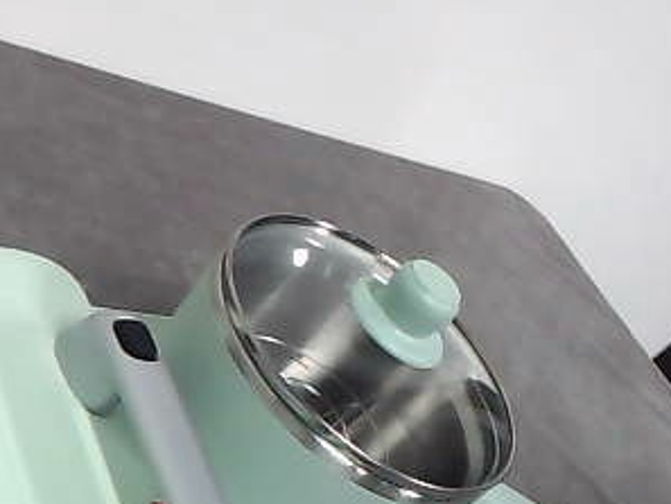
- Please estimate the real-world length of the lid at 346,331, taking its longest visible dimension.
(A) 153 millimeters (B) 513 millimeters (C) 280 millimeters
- A
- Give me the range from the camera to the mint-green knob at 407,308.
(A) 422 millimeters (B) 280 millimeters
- A
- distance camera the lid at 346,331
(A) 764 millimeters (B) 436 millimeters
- B
